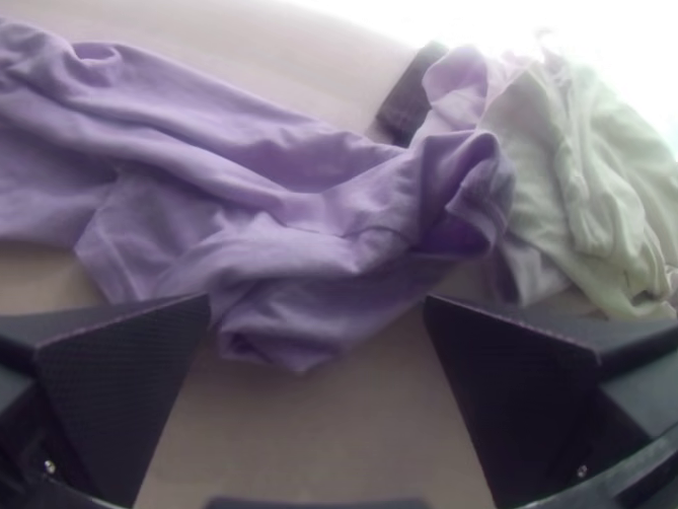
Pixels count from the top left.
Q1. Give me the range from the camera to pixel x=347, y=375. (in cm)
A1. Approx. 23.3cm

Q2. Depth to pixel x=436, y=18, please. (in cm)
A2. Approx. 36.7cm

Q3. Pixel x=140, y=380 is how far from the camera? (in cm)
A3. Approx. 6.6cm

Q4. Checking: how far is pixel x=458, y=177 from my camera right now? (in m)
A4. Approx. 0.162m

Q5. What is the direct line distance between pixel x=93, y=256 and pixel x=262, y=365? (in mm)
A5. Approx. 130mm

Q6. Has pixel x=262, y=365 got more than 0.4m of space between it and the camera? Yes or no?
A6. No

